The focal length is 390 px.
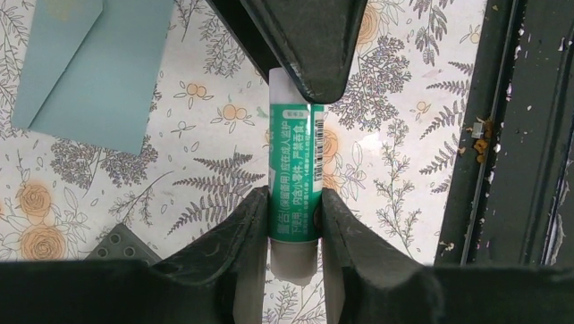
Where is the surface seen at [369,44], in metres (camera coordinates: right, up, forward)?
(0.070, 0.099, 0.317)

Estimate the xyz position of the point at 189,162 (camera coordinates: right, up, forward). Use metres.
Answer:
(-0.082, 0.000, 0.328)

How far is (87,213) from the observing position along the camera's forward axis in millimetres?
334

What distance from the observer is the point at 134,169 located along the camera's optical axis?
0.330 metres

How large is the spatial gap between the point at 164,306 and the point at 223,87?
291mm

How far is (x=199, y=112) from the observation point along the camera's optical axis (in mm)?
325

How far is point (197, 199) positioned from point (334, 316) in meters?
0.251

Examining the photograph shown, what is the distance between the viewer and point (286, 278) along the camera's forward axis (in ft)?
0.457

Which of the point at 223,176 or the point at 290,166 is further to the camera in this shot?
the point at 223,176

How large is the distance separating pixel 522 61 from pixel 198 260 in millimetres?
338

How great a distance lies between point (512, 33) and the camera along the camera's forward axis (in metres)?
0.316

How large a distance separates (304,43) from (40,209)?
321 mm

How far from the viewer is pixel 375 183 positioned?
327mm

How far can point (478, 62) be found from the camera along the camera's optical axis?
1.058 ft

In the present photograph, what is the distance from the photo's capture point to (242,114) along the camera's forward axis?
1.064ft

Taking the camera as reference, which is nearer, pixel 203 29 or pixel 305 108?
pixel 305 108

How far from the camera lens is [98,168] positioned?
330 millimetres

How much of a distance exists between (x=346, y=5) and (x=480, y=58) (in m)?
0.266

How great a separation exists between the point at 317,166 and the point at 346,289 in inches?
2.44

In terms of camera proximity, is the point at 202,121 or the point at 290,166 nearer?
the point at 290,166

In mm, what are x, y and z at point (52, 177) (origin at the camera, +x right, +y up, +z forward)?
(-199, -13, 332)
